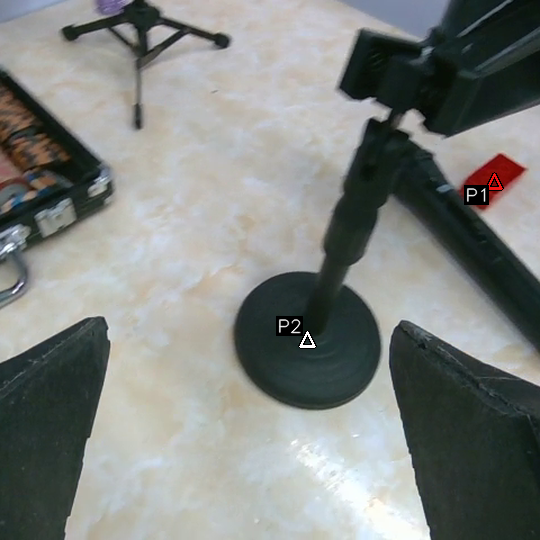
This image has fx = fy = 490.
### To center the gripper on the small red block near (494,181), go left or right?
Right

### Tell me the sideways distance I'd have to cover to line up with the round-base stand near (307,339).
Right: 1.8 inches

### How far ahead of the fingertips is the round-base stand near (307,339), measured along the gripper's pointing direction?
4.2 inches

